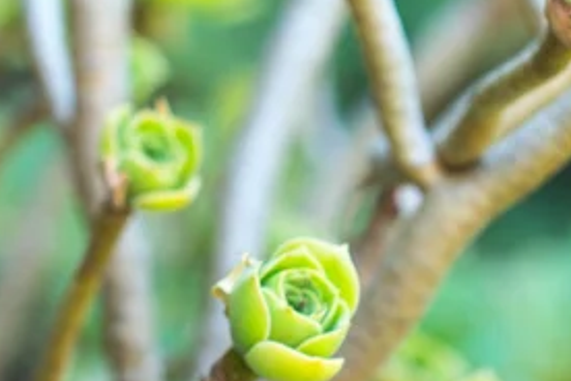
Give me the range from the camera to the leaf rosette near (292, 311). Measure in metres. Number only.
0.604
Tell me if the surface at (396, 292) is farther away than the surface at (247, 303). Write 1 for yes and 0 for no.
1
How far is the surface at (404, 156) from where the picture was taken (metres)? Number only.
0.714
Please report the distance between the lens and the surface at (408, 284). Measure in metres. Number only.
0.708
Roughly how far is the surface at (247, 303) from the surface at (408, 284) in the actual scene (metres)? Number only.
0.114
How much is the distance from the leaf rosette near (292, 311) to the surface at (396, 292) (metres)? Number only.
0.112
